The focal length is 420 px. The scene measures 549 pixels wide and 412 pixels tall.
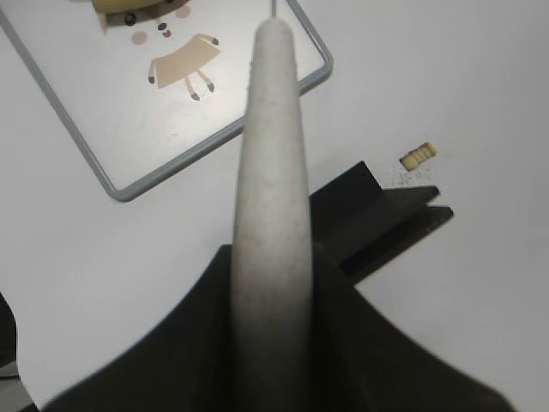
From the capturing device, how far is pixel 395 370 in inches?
2.51

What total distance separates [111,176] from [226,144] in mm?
100

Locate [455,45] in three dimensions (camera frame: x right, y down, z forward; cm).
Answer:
(15.7, -12.7, 37.3)

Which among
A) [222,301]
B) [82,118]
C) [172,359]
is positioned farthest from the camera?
[82,118]

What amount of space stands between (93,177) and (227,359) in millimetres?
313

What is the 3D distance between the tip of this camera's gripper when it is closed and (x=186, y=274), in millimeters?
258

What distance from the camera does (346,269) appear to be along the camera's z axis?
24.1 cm

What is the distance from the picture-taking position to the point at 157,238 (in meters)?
0.363

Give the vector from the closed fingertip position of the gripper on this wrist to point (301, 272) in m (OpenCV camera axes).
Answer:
(0.007, -0.008, -0.032)

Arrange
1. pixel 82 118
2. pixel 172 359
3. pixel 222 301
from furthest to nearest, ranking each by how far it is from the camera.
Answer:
pixel 82 118, pixel 222 301, pixel 172 359

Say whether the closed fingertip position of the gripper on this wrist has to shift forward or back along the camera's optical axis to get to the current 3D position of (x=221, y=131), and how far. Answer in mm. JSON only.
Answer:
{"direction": "forward", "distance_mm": 239}

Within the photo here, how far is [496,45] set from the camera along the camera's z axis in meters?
0.374

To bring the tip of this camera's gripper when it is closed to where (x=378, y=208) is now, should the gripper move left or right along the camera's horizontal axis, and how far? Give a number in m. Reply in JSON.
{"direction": "right", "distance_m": 0.074}

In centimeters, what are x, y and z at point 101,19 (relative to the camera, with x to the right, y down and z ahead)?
(-14.7, -14.4, 35.8)

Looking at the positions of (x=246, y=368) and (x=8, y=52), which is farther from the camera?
(x=8, y=52)

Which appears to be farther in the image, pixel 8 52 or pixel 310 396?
pixel 8 52

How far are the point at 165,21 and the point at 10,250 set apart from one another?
0.234 meters

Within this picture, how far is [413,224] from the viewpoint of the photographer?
9.80 inches

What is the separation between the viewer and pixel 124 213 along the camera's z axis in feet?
1.188

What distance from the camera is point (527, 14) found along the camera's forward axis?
375 millimetres

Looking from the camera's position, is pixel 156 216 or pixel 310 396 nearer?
pixel 310 396

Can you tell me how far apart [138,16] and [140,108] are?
0.254ft

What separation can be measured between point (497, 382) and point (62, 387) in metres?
0.374

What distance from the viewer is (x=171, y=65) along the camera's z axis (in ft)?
1.178

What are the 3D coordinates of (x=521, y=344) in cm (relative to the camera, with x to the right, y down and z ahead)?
(21.4, 13.5, 37.2)

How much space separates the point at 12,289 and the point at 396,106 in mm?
364

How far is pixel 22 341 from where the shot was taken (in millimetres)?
359
